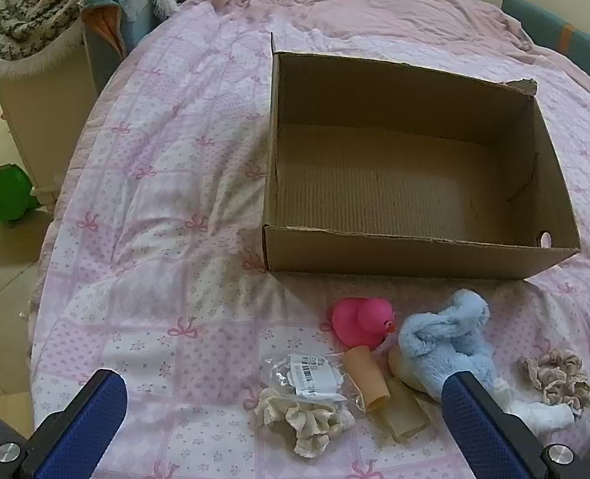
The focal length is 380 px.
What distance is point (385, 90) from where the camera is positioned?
362 mm

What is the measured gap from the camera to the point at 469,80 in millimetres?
332

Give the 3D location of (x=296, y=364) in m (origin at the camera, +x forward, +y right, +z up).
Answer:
(0.266, 0.001, -0.092)

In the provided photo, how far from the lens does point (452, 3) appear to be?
118.1 cm

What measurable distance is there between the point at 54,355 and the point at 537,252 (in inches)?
15.76

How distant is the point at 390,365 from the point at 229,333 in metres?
0.13

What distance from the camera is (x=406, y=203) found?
38.3cm

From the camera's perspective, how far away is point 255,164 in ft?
1.43

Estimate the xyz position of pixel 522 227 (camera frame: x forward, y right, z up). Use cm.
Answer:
(36.4, 25.3, 1.6)

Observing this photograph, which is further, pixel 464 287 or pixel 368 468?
pixel 464 287

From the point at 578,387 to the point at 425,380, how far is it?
5.64 inches

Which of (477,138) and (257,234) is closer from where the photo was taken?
(257,234)

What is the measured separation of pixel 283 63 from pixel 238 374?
0.28 m

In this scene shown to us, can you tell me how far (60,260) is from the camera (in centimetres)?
32.5

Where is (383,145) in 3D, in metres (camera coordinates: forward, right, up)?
(0.413, 0.100, 0.107)

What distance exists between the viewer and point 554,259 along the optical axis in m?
0.29

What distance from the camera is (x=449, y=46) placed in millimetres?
1010

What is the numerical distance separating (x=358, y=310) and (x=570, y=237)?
0.710ft

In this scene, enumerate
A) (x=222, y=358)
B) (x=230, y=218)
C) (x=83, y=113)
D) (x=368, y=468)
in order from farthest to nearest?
(x=83, y=113) → (x=230, y=218) → (x=222, y=358) → (x=368, y=468)

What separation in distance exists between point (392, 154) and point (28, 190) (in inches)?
41.23

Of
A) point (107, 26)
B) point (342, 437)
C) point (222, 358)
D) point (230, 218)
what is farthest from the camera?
point (107, 26)

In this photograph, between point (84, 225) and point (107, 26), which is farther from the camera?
point (107, 26)

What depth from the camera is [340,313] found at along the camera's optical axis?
0.29 meters
